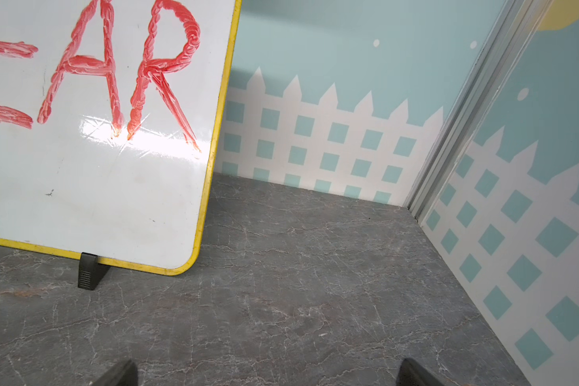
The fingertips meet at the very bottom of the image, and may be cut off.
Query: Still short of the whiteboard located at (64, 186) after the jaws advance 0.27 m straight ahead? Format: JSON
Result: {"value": false}
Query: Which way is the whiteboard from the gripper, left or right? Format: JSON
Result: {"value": "left"}
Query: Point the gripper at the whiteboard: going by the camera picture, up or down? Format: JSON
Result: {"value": "up"}
